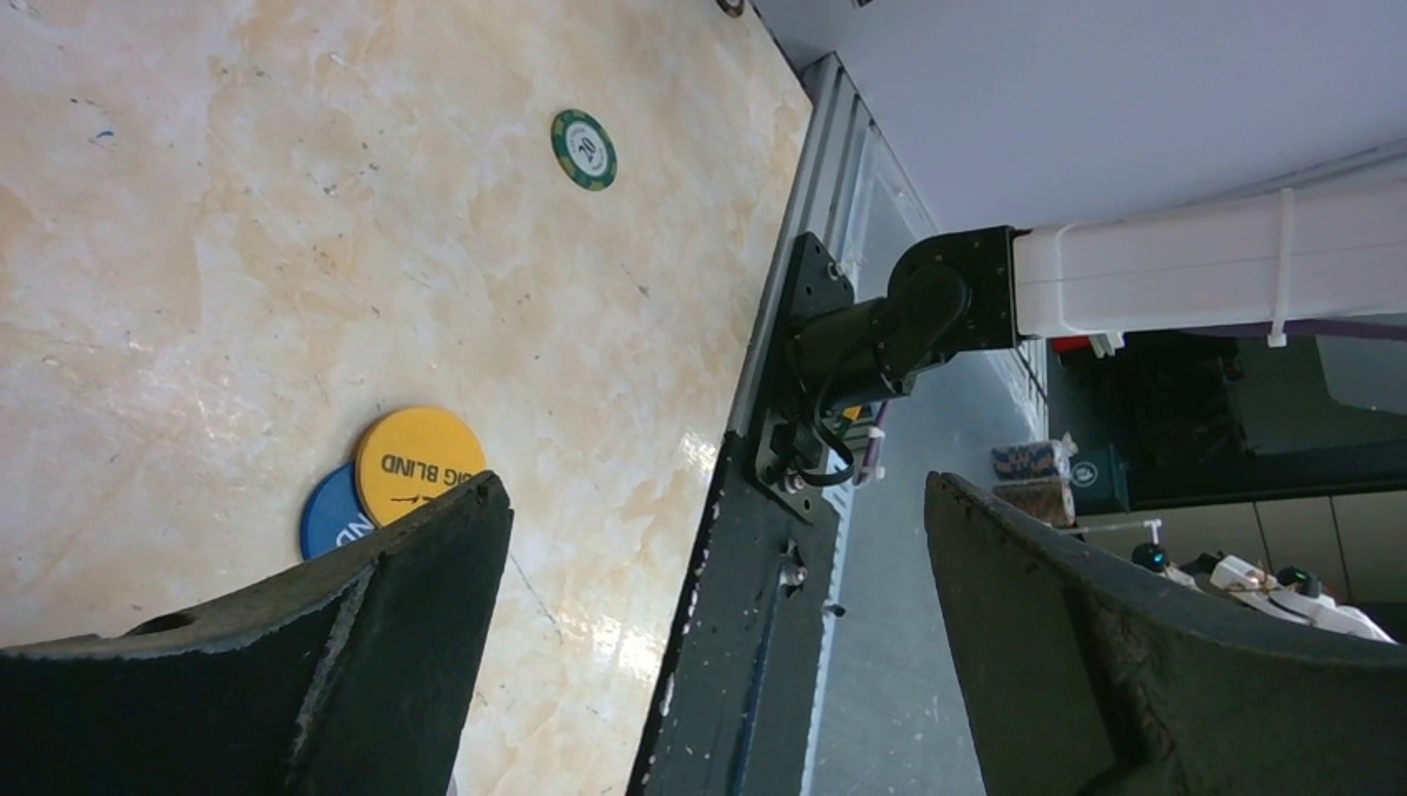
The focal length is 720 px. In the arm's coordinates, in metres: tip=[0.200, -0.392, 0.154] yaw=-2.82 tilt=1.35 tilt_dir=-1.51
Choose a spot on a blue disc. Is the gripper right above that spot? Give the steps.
Blue disc: at (339, 523)
Spot straight below the gripper: (396, 556)
Offset right in the image ≈ -0.022 m
Offset up in the image ≈ 0.007 m
Image right, in the arm's axes = (cos(yaw), sin(yaw)) = (cos(-2.82), sin(-2.82)) = (-0.949, -0.316)
Image up, in the arm's axes = (-sin(yaw), cos(yaw)) = (0.316, -0.949)
Move = offset right · image right + offset up · image up = -0.022 · (-0.949, -0.316) + 0.007 · (0.316, -0.949) = (0.023, 0.000) m
Target = tip + move = (0.200, -0.392) + (0.023, 0.000) = (0.223, -0.392) m
Length of the move = √(0.023² + 0.000²) = 0.023 m
Lined up (within 0.02 m)? 0.023 ≥ 0.02, so no
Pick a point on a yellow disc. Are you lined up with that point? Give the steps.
Yellow disc: at (417, 451)
Spot straight below the gripper: (396, 556)
Offset right in the image ≈ -0.002 m
Offset up in the image ≈ 0.034 m
Image right, in the arm's axes = (cos(yaw), sin(yaw)) = (cos(-2.82), sin(-2.82)) = (-0.949, -0.316)
Image up, in the arm's axes = (-sin(yaw), cos(yaw)) = (0.316, -0.949)
Move = offset right · image right + offset up · image up = -0.002 · (-0.949, -0.316) + 0.034 · (0.316, -0.949) = (0.013, -0.032) m
Target = tip + move = (0.200, -0.392) + (0.013, -0.032) = (0.213, -0.424) m
Length of the move = √(0.013² + (-0.032)²) = 0.035 m
Lined up (within 0.02 m)? 0.035 ≥ 0.02, so no
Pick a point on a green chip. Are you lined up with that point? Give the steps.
Green chip: at (583, 148)
Spot straight below the gripper: (396, 556)
Offset right in the image ≈ 0.058 m
Offset up in the image ≈ 0.201 m
Image right, in the arm's axes = (cos(yaw), sin(yaw)) = (cos(-2.82), sin(-2.82)) = (-0.949, -0.316)
Image up, in the arm's axes = (-sin(yaw), cos(yaw)) = (0.316, -0.949)
Move = offset right · image right + offset up · image up = 0.058 · (-0.949, -0.316) + 0.201 · (0.316, -0.949) = (0.008, -0.209) m
Target = tip + move = (0.200, -0.392) + (0.008, -0.209) = (0.208, -0.601) m
Length of the move = √(0.008² + (-0.209)²) = 0.209 m
Lined up (within 0.02 m)? 0.209 ≥ 0.02, so no
